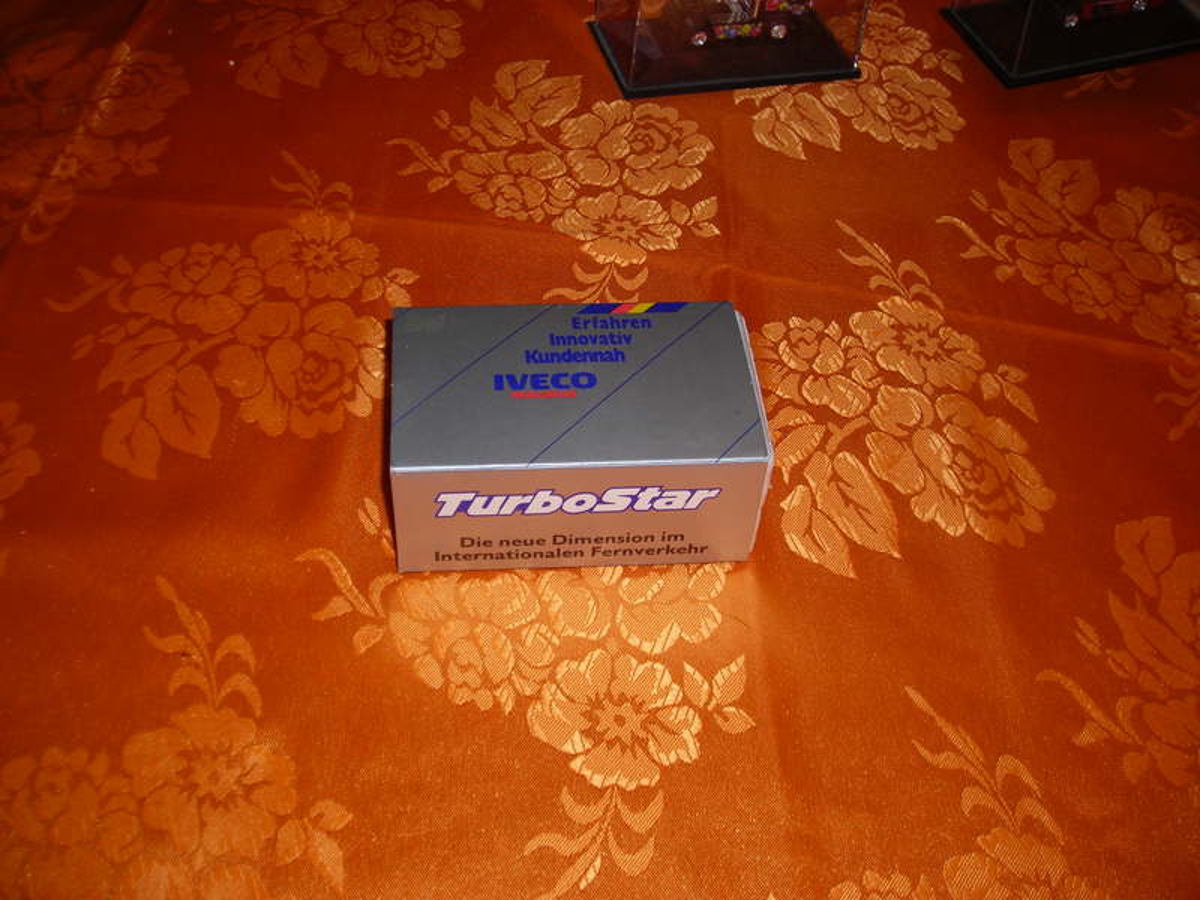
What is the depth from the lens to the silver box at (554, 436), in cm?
34.4
